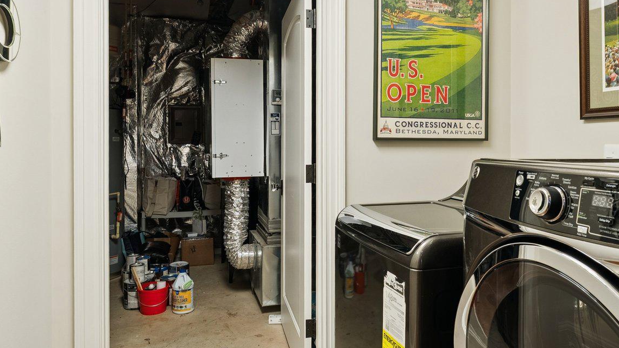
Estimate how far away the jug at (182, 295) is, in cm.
315.3
